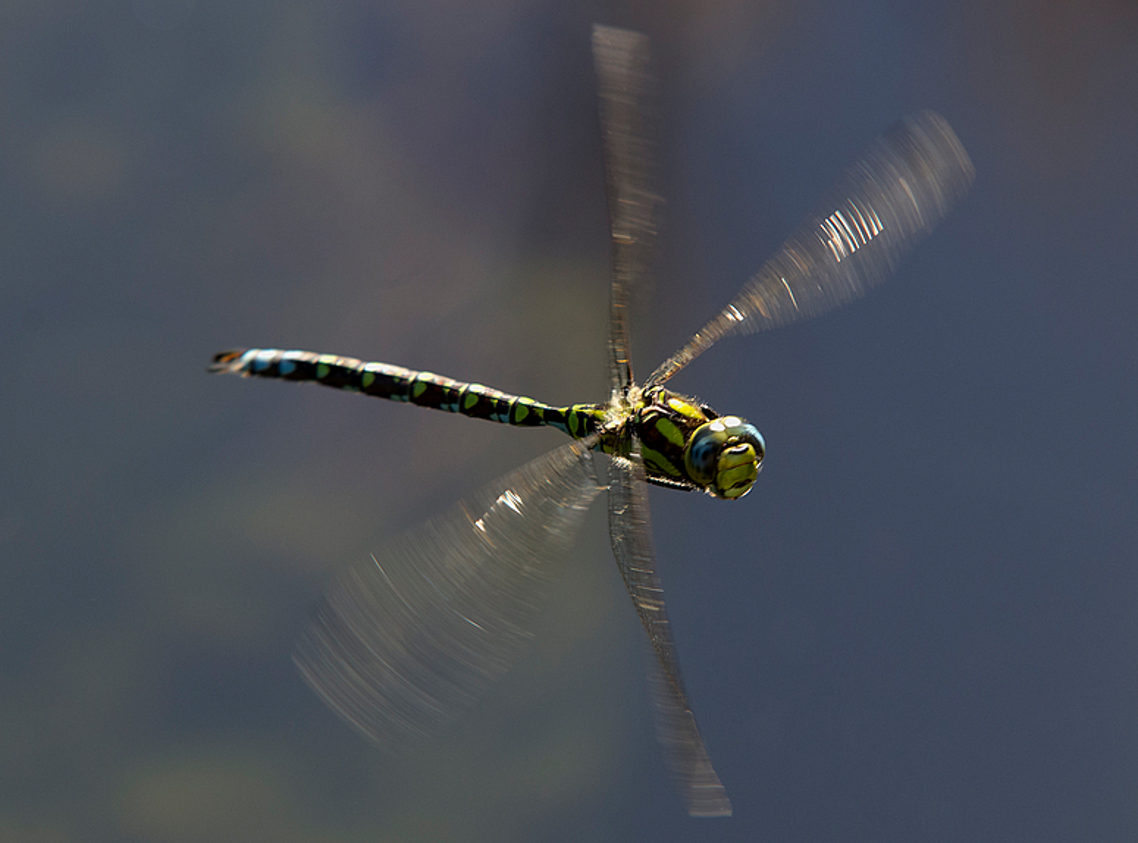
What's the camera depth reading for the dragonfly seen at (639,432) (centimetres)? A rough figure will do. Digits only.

13

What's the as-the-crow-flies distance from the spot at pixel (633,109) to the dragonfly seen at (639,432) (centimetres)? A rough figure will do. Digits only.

4

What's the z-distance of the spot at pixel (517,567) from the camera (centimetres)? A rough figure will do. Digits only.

13

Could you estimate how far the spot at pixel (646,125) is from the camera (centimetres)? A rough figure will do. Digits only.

13

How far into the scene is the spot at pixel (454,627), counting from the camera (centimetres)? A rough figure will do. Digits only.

14

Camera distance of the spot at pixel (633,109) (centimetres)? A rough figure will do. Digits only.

13

